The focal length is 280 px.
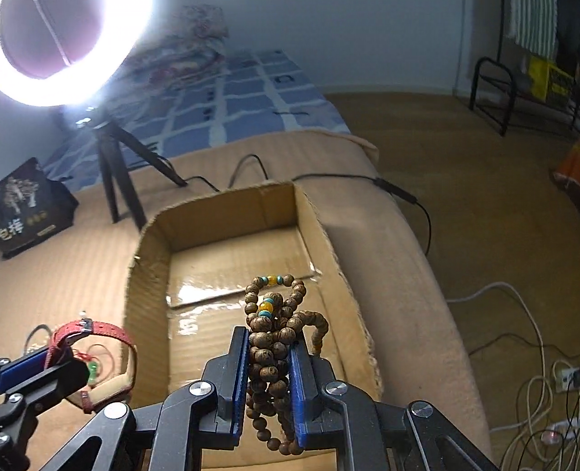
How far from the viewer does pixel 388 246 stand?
30.2 centimetres

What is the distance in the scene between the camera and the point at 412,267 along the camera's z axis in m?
0.28

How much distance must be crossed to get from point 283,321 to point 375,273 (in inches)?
7.54

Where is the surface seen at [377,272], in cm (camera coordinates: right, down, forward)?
(9.2, 3.7, 28.0)

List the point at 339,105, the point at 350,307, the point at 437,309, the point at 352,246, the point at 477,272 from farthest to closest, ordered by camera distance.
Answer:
the point at 339,105 → the point at 477,272 → the point at 352,246 → the point at 437,309 → the point at 350,307

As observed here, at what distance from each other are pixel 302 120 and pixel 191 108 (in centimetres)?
36.2

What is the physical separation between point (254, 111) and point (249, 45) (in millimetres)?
918

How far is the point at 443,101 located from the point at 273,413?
1.86 meters

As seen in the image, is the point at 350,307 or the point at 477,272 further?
the point at 477,272

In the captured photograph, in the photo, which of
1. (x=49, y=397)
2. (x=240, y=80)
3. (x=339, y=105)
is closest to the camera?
(x=49, y=397)

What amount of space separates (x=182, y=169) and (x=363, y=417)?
1.527 feet

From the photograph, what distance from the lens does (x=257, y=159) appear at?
1.415 ft

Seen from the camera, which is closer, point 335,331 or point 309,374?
point 309,374

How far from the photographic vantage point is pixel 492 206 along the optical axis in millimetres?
782

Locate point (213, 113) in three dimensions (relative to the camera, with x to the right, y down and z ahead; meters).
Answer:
(-0.184, -0.310, 0.638)

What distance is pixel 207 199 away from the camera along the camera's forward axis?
11.05 inches

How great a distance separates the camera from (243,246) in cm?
30.5

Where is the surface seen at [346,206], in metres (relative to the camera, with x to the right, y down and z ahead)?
(0.071, -0.037, 0.348)

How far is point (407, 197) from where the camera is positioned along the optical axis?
376 millimetres

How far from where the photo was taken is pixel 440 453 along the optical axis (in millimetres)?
49

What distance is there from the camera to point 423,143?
1.06 m

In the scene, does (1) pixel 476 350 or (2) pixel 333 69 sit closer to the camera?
(1) pixel 476 350

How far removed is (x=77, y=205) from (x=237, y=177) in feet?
1.10
